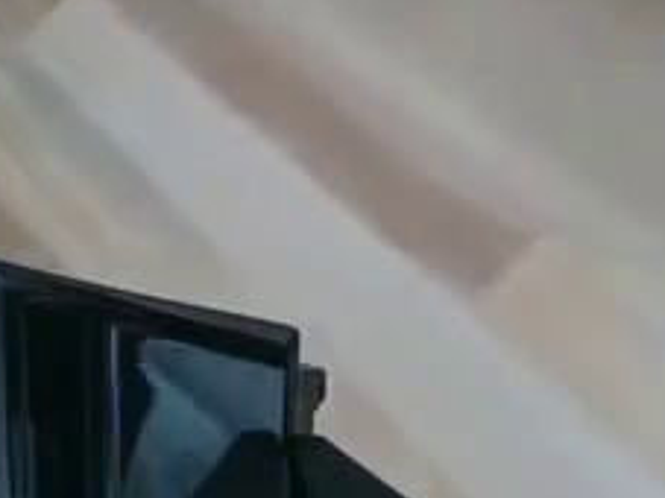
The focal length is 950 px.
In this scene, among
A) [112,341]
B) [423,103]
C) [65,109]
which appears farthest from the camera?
[65,109]

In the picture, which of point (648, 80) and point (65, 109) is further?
point (65, 109)

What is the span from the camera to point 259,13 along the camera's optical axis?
410 millimetres

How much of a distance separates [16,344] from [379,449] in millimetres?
203

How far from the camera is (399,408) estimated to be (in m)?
0.315

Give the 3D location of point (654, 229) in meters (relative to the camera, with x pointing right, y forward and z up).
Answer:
(0.097, 0.309, 0.005)

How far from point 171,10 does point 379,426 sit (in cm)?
22.0

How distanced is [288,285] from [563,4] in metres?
0.137

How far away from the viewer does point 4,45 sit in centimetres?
46.9

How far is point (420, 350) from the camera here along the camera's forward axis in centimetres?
32.0

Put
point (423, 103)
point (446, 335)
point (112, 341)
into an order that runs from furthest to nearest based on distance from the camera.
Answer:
point (423, 103) → point (446, 335) → point (112, 341)

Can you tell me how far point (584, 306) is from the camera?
0.307 m

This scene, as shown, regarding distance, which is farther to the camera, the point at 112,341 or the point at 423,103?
the point at 423,103

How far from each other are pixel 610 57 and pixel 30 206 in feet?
0.800

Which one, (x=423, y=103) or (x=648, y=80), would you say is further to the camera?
(x=423, y=103)

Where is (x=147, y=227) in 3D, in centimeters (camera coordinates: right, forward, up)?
(-7.6, 38.6, 0.9)

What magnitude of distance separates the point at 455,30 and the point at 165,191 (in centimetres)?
12.8

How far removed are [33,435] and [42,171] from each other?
1.041 ft

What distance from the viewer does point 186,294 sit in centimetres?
36.5

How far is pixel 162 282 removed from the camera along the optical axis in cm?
37.2

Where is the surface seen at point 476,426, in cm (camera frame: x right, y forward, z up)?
(4.3, 30.4, -5.6)

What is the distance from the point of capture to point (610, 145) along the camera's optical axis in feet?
1.068

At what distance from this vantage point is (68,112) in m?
0.432
